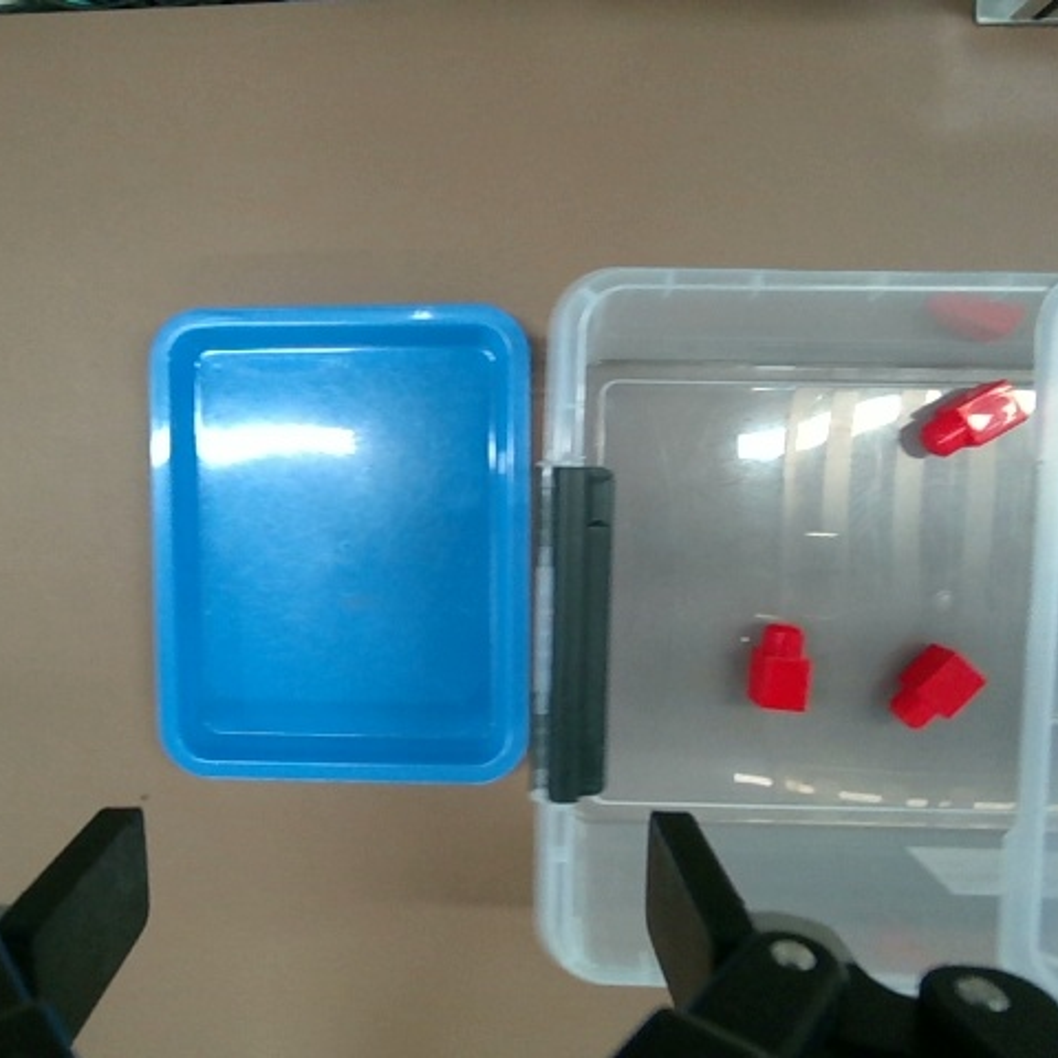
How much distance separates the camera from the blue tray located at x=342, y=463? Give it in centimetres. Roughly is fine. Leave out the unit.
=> 62
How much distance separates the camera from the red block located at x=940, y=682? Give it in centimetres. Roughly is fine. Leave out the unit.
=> 58
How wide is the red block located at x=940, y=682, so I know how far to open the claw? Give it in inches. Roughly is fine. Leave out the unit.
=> 2
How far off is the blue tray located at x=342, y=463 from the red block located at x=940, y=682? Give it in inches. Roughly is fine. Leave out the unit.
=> 17
